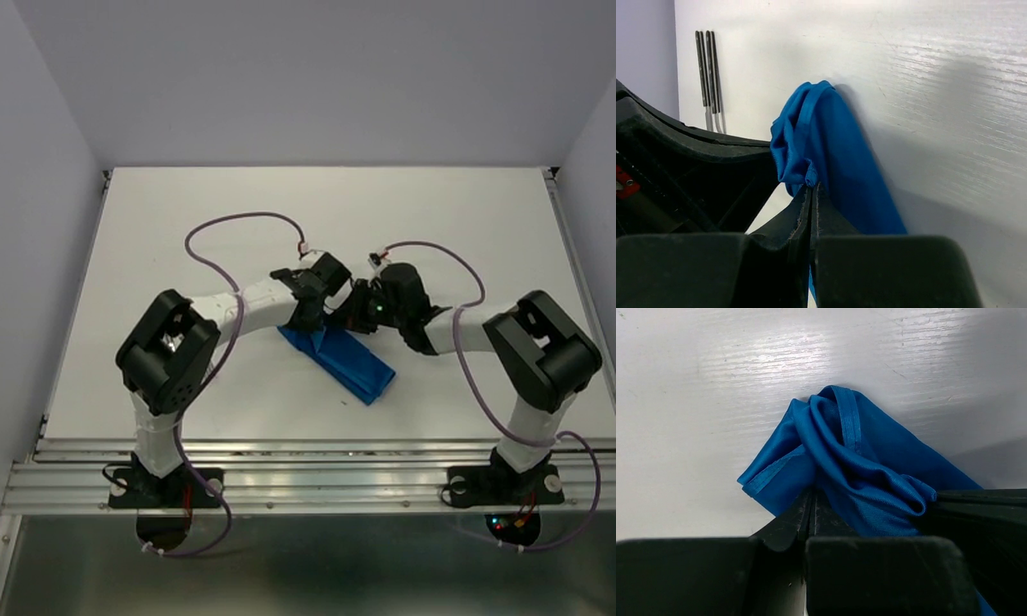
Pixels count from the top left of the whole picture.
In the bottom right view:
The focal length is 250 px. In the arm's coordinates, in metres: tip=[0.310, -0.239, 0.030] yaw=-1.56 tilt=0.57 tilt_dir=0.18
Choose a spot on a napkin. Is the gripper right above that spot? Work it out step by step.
Napkin: at (873, 467)
Spot straight below the gripper: (817, 481)
Error right in the image ≈ 0.032 m
Error up in the image ≈ 0.025 m
Image right, in the arm's axes = (cos(yaw), sin(yaw)) = (cos(-1.56), sin(-1.56)) = (0.011, -1.000)
Image up, in the arm's axes = (-sin(yaw), cos(yaw)) = (1.000, 0.011)
Move = error right × image right + error up × image up = 0.032 × (0.011, -1.000) + 0.025 × (1.000, 0.011) = (0.025, -0.032) m
Target = tip + move = (0.310, -0.239) + (0.025, -0.032) = (0.335, -0.271) m
Distance to move = √(0.025² + (-0.032)²) = 0.041 m
Lined up (within 0.02 m)? 0.041 ≥ 0.02, so no
